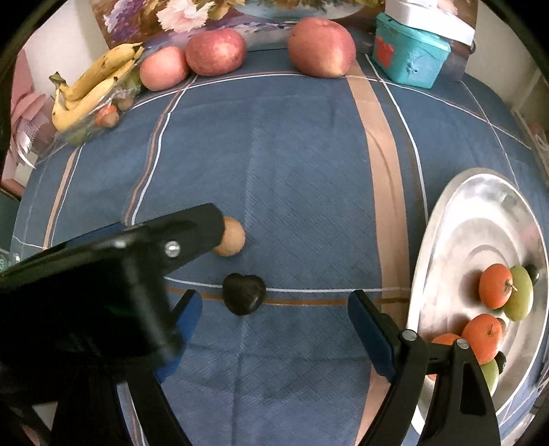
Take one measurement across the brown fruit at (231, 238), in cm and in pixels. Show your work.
Physical size ≈ 2.3 cm
Edge pixels: (225, 256), (237, 221)
Size in pixels = √((237 − 225)² + (256 − 221)²) = 37 px
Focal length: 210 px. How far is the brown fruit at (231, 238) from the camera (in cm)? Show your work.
Distance from the camera = focal length × physical size / size in pixels = 210 × 2.3 / 37 = 13.1 cm
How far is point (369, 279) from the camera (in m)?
0.120
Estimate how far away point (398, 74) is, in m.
0.155
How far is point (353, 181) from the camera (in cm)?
13.5
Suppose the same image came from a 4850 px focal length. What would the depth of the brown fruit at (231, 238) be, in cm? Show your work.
Distance from the camera = focal length × physical size / size in pixels = 4850 × 2.3 / 37 = 301.5 cm
